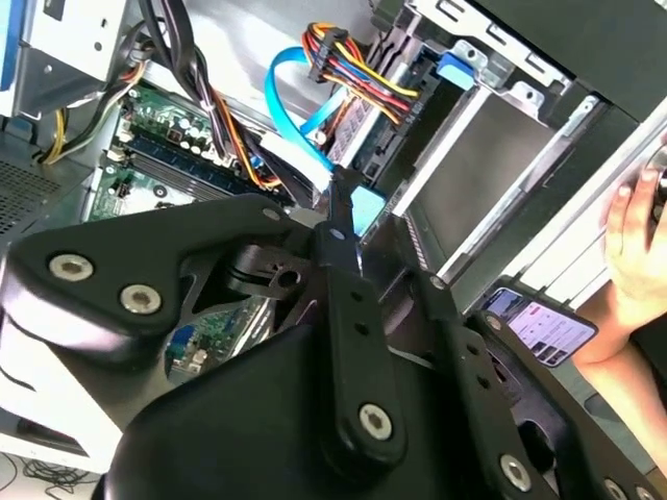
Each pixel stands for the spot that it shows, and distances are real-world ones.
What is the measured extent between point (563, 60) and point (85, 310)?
0.194 meters

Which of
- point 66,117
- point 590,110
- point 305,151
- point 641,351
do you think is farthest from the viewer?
point 641,351

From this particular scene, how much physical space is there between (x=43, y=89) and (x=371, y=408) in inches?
8.94

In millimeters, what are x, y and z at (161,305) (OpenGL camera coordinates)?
(-29, -10, -69)

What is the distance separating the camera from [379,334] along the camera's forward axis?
8.3 cm

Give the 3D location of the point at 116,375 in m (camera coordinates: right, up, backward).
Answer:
(-0.036, -0.021, -0.067)

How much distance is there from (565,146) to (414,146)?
0.071 meters

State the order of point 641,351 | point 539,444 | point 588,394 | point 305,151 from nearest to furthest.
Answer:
point 539,444 → point 305,151 → point 641,351 → point 588,394

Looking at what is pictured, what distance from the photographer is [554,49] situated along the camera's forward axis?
0.552 feet

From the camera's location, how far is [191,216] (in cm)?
9.3

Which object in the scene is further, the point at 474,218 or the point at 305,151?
the point at 474,218

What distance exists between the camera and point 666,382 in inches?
21.56

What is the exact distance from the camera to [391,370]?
0.249ft

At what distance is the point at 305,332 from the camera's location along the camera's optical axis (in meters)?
0.085

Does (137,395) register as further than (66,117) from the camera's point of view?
No

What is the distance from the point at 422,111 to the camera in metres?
0.198

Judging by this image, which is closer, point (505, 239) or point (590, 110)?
point (590, 110)

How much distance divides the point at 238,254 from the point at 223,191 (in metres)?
0.261

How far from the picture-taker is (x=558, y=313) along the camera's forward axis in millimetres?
467

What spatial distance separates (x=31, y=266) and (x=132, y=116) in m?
0.309

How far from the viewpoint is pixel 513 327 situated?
0.475 metres

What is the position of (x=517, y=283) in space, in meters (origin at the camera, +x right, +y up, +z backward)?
(0.206, -0.040, -0.456)

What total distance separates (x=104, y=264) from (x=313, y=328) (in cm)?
4.1
